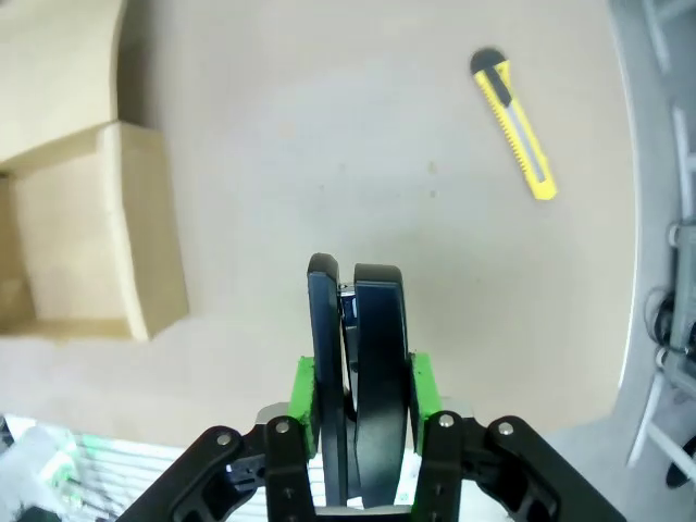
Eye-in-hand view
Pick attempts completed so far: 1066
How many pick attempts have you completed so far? I have completed 1066 pick attempts so far.
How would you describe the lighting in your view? Bright, with some overexposed areas
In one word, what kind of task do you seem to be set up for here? Manipulation
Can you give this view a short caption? Gripper above a table with a yellow cutter
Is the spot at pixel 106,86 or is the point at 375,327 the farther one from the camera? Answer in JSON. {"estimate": "spot at pixel 106,86"}
